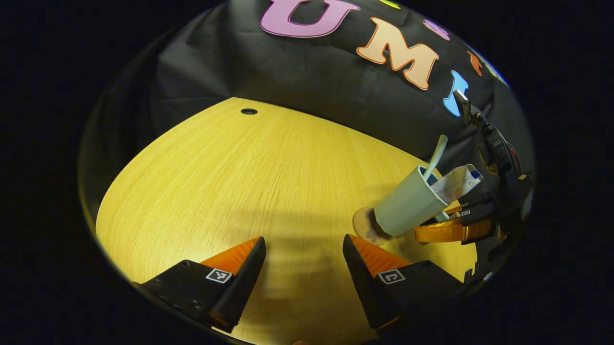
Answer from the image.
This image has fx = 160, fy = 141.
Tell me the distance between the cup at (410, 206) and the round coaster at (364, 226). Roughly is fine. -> 9 centimeters
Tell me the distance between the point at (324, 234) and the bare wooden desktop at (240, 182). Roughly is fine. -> 16 centimeters
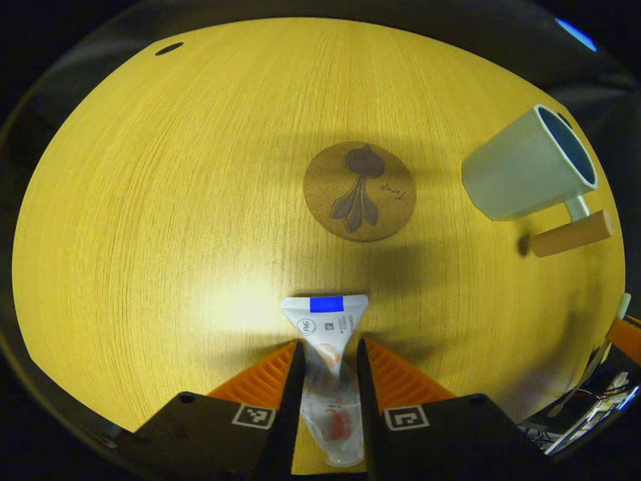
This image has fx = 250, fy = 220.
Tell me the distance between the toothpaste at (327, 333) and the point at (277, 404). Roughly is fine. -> 6 centimeters
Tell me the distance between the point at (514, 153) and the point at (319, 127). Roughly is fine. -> 16 centimeters
